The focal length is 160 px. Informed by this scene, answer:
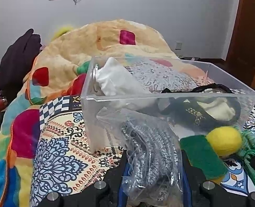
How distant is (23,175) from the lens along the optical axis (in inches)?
11.74

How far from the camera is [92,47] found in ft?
2.346

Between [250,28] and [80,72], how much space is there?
2075mm

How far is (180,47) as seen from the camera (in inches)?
72.70

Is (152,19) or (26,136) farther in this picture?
(152,19)

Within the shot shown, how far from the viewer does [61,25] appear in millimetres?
1324

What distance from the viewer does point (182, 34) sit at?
1745 mm

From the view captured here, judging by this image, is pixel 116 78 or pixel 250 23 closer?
pixel 116 78

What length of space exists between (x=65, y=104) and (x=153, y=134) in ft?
0.728

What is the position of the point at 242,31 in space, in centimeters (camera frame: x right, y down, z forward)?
(147.2, -101.4, 158.9)

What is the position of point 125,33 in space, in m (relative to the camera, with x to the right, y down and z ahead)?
(-0.018, -0.356, 0.771)

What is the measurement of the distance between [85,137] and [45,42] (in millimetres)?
1524

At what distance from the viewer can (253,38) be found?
1.435 metres

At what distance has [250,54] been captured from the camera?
1.548 meters

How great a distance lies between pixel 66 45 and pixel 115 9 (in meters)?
0.935

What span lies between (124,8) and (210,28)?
117.2cm

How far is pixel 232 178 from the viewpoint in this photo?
147mm

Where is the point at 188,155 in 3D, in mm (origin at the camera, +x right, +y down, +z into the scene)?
(62, 54, 153)

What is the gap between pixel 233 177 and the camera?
148mm

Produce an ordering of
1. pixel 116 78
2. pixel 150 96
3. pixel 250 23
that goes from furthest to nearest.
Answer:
pixel 250 23 → pixel 116 78 → pixel 150 96

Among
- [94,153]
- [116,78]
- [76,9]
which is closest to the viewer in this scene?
[94,153]

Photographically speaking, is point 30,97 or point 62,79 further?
point 62,79

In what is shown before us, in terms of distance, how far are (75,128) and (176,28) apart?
5.968 ft
